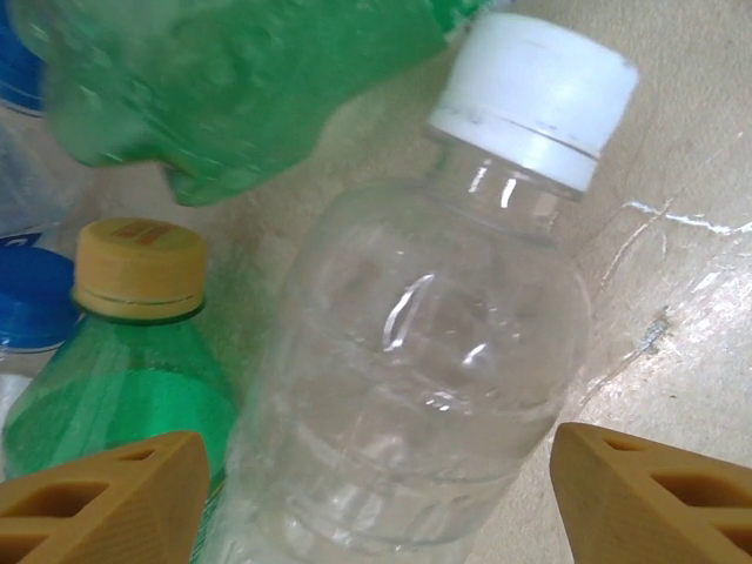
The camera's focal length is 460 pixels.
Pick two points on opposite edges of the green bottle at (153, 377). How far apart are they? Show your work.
Real size ~ 5.1 cm
Opposite edges: (65, 342), (237, 411)
Apparent size = sqrt((237 - 65)**2 + (411 - 342)**2) = 185 px
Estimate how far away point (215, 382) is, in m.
0.134
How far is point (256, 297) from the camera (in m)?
0.149
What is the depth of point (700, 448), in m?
0.120
